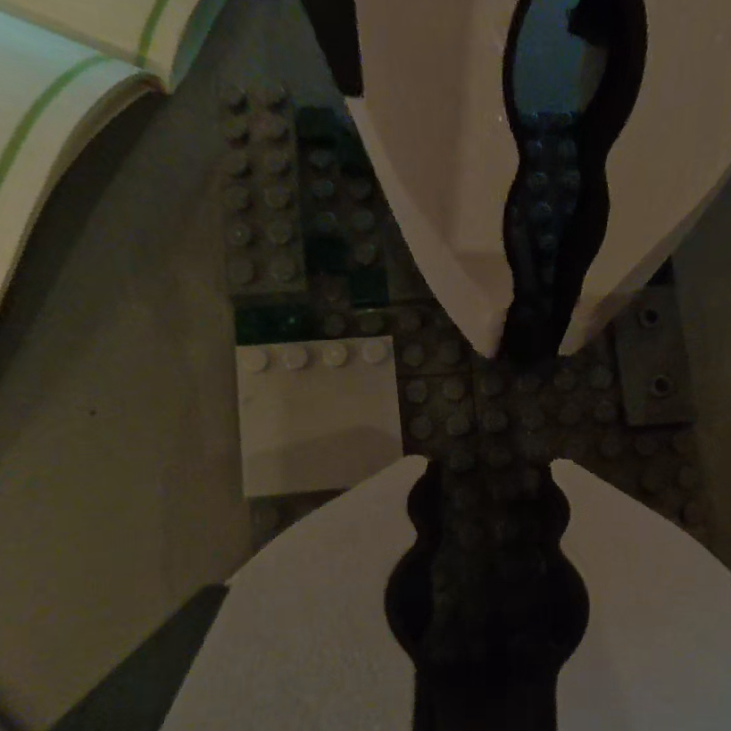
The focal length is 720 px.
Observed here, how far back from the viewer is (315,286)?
0.168 metres

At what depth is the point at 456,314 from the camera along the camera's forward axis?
0.144 metres

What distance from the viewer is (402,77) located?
116 millimetres

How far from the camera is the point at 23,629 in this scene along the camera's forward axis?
0.483 ft

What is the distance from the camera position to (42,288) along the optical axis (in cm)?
17.6

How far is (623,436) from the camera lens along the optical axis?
15.1cm

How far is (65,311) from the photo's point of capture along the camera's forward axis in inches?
6.82
